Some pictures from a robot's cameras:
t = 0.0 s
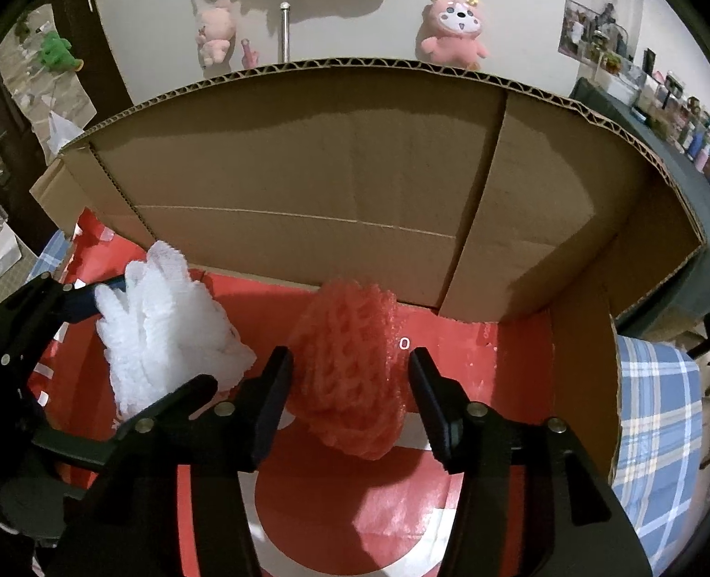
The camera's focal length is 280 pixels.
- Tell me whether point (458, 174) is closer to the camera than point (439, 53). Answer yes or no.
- Yes
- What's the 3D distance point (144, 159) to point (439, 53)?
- Straight line: 0.790 metres.
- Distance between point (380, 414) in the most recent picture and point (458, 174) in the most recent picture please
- Looks like 0.099 metres.
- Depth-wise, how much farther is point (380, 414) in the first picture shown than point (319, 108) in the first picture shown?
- Just about 0.034 metres.
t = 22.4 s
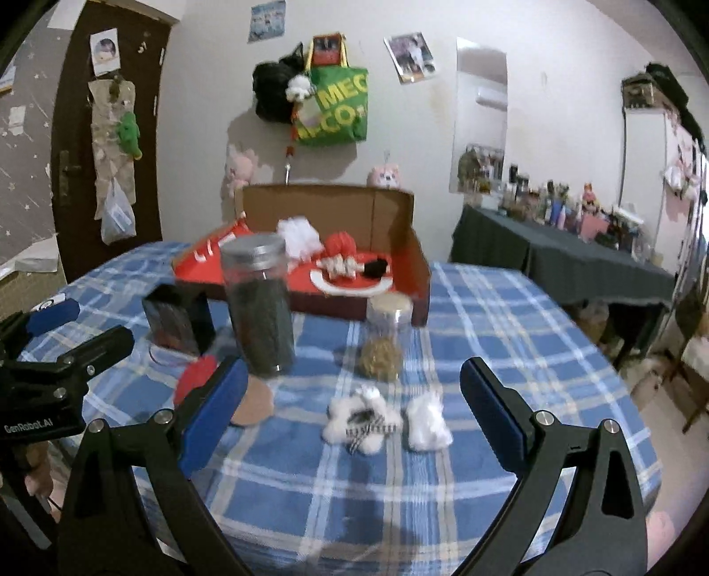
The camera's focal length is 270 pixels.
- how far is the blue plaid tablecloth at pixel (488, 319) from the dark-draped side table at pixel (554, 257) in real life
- Straight line: 0.576 metres.
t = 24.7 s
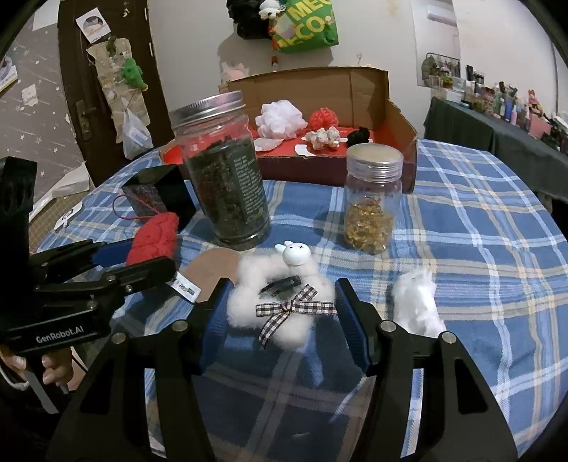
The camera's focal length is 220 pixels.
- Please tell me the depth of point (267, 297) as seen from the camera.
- Approximately 0.110 metres.
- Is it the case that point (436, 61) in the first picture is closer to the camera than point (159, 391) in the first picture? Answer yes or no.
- No
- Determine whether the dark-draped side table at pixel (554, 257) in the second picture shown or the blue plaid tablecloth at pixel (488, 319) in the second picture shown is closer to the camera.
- The blue plaid tablecloth.
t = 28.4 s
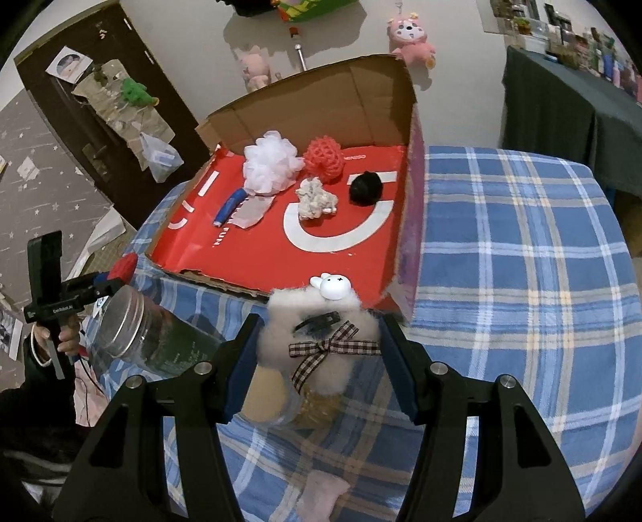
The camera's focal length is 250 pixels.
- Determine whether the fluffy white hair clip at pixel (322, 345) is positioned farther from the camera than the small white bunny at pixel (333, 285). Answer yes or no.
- No
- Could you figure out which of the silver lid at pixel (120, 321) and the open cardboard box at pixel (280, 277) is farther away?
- The open cardboard box.
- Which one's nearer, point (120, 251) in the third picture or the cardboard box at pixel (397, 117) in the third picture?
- That's point (120, 251) in the third picture.
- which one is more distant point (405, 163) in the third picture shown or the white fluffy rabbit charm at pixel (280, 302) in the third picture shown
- Point (405, 163) in the third picture shown sits farther back.
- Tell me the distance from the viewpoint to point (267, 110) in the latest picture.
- Close to 0.340 metres.
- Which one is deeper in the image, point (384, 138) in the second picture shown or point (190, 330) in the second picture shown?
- That would be point (384, 138) in the second picture shown.
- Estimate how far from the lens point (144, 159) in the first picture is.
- Approximately 0.108 metres.
